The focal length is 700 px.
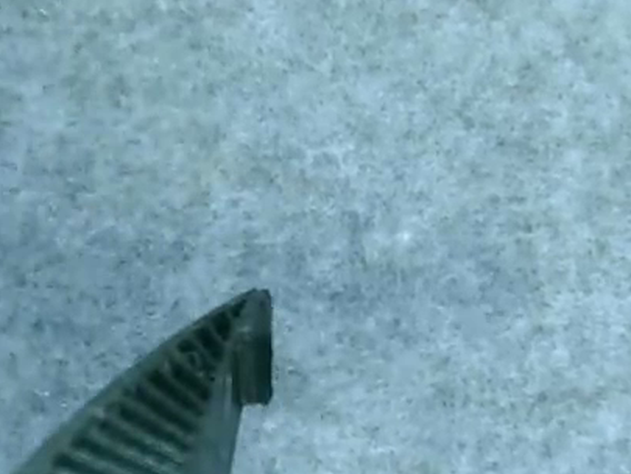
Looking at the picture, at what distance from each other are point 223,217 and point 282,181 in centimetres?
1.6

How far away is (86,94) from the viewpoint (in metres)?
0.163

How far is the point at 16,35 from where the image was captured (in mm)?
165

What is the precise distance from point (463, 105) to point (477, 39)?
0.016 metres

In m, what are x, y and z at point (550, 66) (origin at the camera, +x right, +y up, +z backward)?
(0.054, 0.039, -0.157)

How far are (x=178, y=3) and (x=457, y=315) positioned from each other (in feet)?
0.316

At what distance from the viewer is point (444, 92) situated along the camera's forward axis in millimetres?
158

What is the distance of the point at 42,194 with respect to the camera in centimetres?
16.2

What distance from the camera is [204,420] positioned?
0.099 metres

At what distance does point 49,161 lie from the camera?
162 mm

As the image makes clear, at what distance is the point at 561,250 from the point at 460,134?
0.034m

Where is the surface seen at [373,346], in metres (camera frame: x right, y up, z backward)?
(0.013, -0.024, -0.156)

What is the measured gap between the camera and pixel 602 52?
15.7 centimetres

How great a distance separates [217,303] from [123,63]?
6.0 cm

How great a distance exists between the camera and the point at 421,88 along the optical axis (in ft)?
0.518

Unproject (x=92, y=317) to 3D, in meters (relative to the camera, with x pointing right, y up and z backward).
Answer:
(-0.050, -0.018, -0.159)

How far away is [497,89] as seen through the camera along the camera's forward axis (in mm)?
157

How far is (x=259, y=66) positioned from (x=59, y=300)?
0.069 metres
